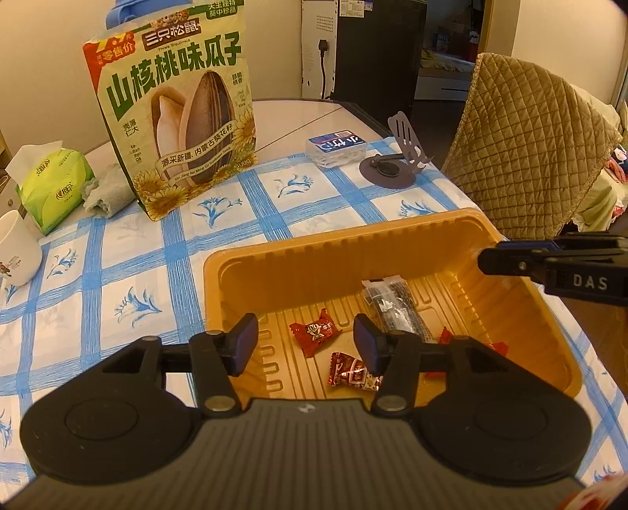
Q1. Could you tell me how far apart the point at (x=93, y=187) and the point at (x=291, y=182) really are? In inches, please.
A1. Around 13.0in.

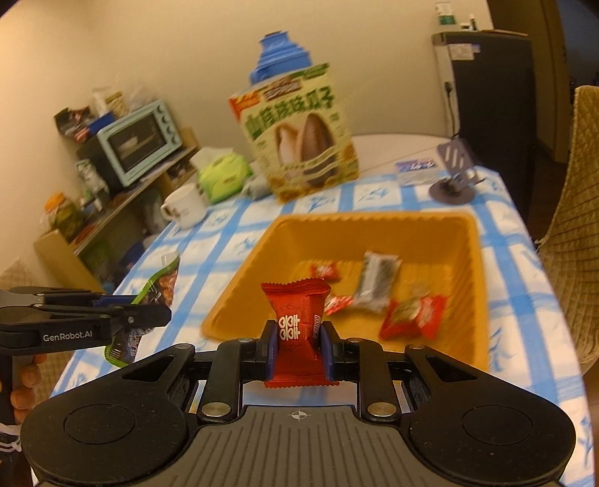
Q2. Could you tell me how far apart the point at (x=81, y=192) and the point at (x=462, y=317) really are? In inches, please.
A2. Around 60.4in.

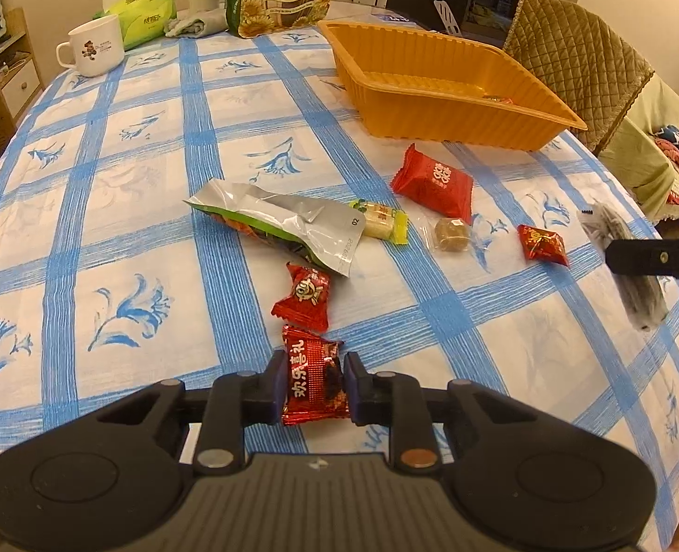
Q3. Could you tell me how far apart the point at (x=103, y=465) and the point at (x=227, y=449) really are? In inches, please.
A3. Around 1.0in.

